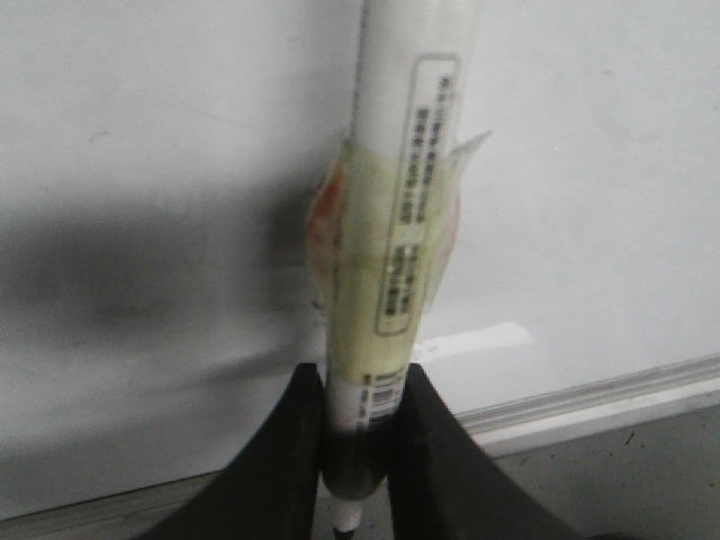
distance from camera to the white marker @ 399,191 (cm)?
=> 7.5
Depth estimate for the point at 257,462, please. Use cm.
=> 7.6
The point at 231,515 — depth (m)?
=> 0.064
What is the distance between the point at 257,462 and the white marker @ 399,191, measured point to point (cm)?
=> 4.2
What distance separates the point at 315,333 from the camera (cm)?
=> 14.3
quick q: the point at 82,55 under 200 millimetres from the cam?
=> Yes
